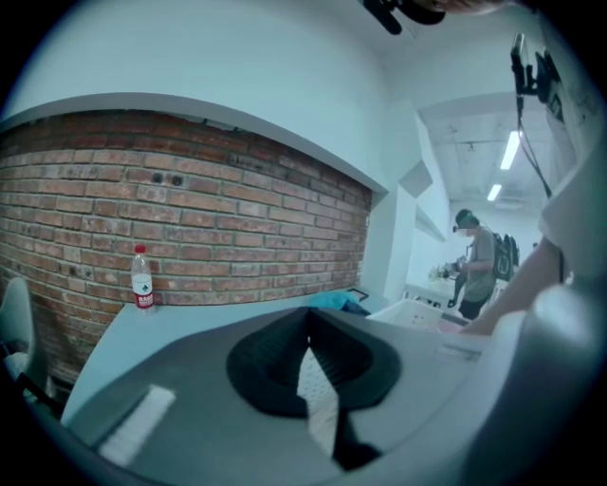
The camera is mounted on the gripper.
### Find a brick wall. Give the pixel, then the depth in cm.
column 189, row 208, 40.1 cm

